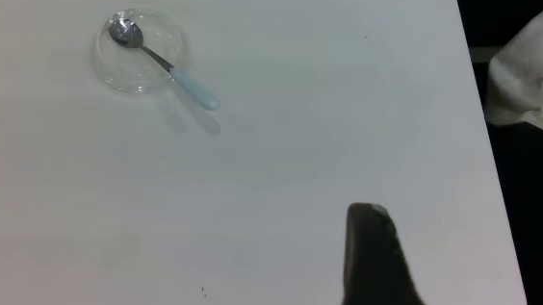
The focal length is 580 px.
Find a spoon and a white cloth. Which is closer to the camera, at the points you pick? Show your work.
Spoon: pixel (126, 33), depth ≈ 53.5 cm
White cloth: pixel (524, 71), depth ≈ 73.7 cm
Compare the depths: 53.5 < 73.7
Closer to the camera: spoon
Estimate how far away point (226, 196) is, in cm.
47.4
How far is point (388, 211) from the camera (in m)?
0.483
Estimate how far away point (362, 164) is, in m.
0.501
